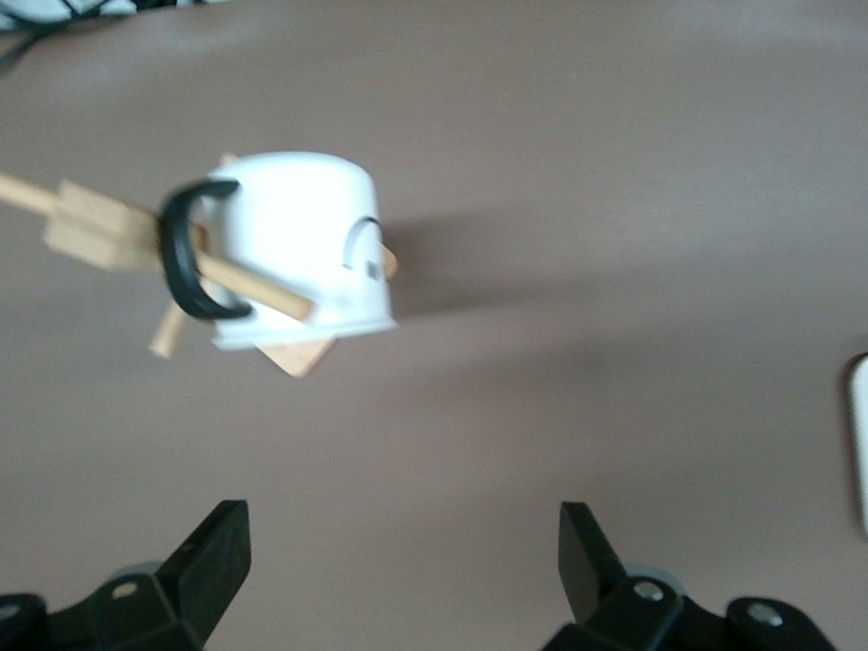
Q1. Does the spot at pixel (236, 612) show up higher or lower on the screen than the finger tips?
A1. lower

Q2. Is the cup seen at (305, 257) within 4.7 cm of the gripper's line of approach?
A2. no

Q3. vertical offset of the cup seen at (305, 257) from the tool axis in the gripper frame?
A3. up: 8.9 cm

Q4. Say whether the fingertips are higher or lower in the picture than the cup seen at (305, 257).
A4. lower

